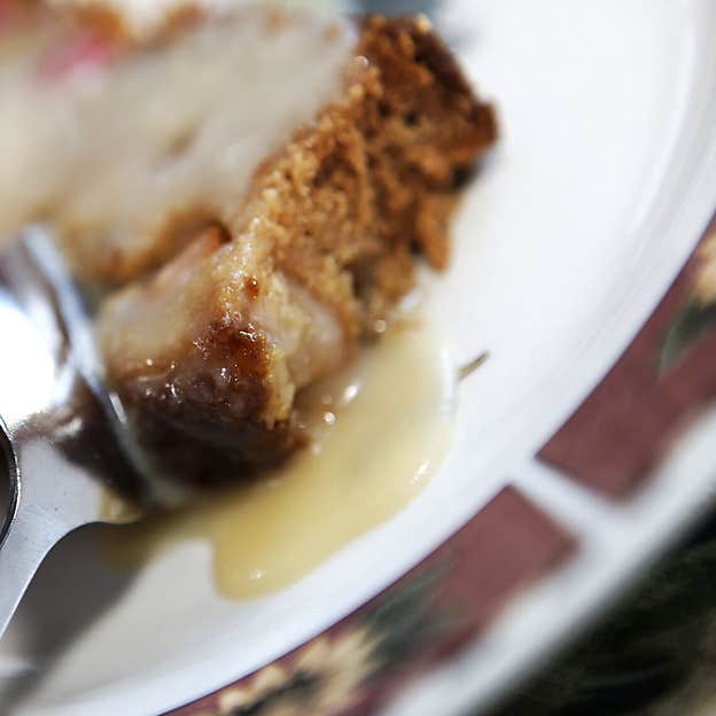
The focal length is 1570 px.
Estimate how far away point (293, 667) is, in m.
0.220
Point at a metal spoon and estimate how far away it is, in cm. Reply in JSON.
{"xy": [40, 460], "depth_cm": 23.8}
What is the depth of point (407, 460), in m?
0.229
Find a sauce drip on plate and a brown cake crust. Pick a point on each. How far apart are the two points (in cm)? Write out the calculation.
Sauce drip on plate: pixel (324, 479), depth ~ 23.9 cm
Brown cake crust: pixel (320, 248), depth ~ 24.1 cm
Offset in the image plane ~ 3.5 cm
Depth offset = 24.1 - 23.9 = 0.2 cm
Distance = sqrt(offset in the image plane**2 + depth offset**2) = sqrt(3.5**2 + 0.2**2) = 3.5 cm
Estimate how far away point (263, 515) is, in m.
0.244
